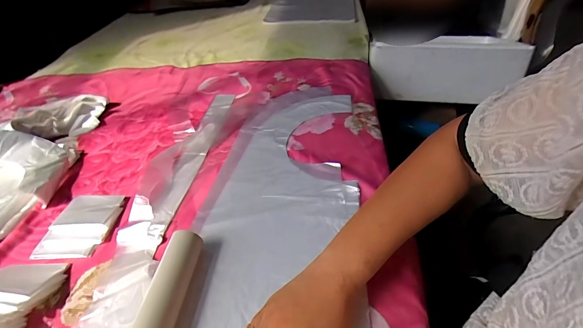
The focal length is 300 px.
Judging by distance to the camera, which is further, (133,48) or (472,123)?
(133,48)

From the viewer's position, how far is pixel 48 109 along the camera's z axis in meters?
0.620

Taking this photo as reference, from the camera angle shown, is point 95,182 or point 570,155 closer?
point 570,155

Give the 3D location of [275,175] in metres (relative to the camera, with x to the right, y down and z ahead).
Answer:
(-0.025, 0.019, 0.478)

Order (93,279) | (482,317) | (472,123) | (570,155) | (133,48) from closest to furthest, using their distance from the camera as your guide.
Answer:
(570,155)
(472,123)
(482,317)
(93,279)
(133,48)

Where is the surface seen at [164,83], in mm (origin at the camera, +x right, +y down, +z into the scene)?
(-298, -189, 714)

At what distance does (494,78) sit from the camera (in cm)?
74.9

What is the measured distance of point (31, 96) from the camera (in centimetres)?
74.4

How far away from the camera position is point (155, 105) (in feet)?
2.113

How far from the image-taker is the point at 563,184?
22.3cm

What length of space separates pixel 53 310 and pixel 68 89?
58.7cm

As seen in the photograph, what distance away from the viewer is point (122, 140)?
58.2 centimetres

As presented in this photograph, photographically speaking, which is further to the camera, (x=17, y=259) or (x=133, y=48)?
(x=133, y=48)

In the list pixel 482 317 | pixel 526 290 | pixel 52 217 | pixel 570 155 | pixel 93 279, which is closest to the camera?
pixel 570 155

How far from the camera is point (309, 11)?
3.463ft

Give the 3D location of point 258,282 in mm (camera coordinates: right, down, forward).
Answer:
(-39, 138, 353)

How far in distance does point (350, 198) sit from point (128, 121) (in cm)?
47.5

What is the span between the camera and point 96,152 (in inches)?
22.14

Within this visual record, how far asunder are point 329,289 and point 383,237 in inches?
2.93

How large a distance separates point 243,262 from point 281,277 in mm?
49

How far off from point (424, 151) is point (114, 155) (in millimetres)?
516

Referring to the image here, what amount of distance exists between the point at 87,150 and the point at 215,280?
1.294ft

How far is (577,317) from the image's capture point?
7.34 inches
